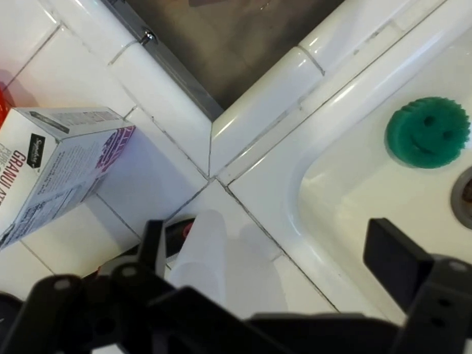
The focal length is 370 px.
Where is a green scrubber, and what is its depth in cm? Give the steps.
Pixel: (427, 132)
Opposite edges: (428, 97), (428, 168)
Apparent size = 168 − 97 = 71 px
Real size ≈ 9.9 cm
Distance from the camera = focal length × real size / apparent size = 370 × 9.9 / 71 = 51.6 cm
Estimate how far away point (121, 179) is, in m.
0.411
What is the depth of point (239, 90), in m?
1.250
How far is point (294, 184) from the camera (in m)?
0.396
